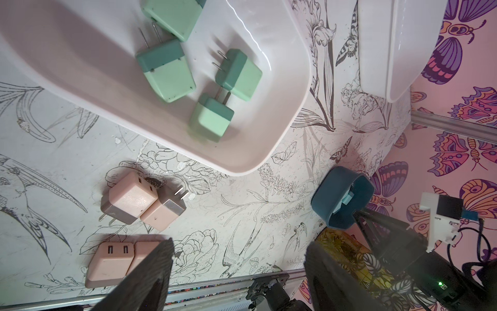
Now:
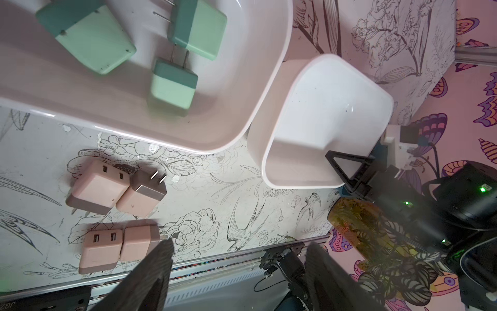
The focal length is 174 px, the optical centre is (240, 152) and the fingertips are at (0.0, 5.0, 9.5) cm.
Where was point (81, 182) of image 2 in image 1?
[119, 190]
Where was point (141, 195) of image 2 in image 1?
[166, 209]
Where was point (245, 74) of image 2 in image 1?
[267, 115]
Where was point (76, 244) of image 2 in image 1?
[86, 255]
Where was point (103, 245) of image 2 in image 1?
[117, 256]
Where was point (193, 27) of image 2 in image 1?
[239, 76]
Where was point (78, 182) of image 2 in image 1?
[114, 190]
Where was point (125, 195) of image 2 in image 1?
[152, 207]
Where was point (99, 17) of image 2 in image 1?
[179, 63]
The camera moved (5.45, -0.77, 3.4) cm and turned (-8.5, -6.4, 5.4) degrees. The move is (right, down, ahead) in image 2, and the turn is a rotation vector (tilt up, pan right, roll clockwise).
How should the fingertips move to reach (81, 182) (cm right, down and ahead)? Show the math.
Same point in image 1: (119, 190)
Lens distortion: small
Without the rotation = (119, 190) rotated by (8.5, 6.4, -5.4) degrees = (151, 171)
Parallax in x = 151 - 81 = 70 px
Pixels from centre = 151 - 240 = -89 px
Depth = (focal length * move right - pixels from centre * move ahead) / parallax = (174 * 5.45 - (-89) * 3.4) / 70 = (948.3 - (-302.6)) / 70 = 1250.9 / 70 = 17.9 cm
Right of the camera ~ -16.4 cm
Down from the camera ~ 2.9 cm
From the fingertips = (right, down, depth) - fingertips = (-16.4, 2.9, 17.9) - (0.0, 5.0, 9.5) = (-16.4, -2.1, 8.4) cm
Between the fingers? no
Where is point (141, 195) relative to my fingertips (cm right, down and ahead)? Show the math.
Same point in image 1: (166, 209)
Lens distortion: small
Without the rotation = (166, 209) rotated by (8.5, 6.4, -5.4) degrees = (194, 185)
Parallax in x = 194 - 141 = 53 px
Pixels from centre = 194 - 240 = -46 px
Depth = (focal length * move right - pixels from centre * move ahead) / parallax = (174 * 5.45 - (-46) * 3.4) / 53 = (948.3 - (-156.4)) / 53 = 1104.7 / 53 = 20.8 cm
Right of the camera ~ -11.7 cm
Down from the camera ~ 4.8 cm
From the fingertips = (right, down, depth) - fingertips = (-11.7, 4.8, 20.8) - (0.0, 5.0, 9.5) = (-11.7, -0.2, 11.3) cm
Between the fingers? no
